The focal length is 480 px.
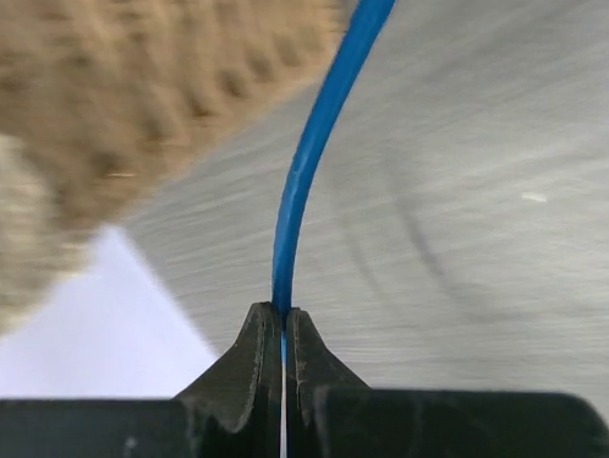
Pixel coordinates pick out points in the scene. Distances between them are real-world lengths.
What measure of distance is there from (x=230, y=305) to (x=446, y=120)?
21.1 centimetres

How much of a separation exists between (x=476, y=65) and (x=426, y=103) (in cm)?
2.2

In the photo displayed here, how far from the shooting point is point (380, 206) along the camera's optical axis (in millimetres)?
220

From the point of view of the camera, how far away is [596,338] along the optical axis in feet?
0.66

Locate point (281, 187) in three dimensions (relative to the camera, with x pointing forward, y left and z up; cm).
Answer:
(24.7, 1.2, 2.1)

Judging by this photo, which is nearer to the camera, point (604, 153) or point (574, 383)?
point (604, 153)

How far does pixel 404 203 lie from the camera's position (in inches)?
8.36

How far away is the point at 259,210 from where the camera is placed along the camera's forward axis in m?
0.27

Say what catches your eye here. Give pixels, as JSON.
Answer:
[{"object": "blue cable", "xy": [311, 165]}]

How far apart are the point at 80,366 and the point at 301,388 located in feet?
1.14

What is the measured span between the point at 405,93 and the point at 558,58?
0.170ft

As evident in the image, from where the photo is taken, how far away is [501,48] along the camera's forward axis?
0.521ft

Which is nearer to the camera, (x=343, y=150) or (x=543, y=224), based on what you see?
(x=543, y=224)

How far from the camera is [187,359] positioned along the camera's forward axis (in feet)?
1.41

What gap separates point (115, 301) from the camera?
1.288 ft

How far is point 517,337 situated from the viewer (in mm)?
221

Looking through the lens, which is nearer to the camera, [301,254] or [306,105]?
[306,105]

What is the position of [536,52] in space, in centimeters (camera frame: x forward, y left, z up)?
(15.4, -7.3, 5.5)
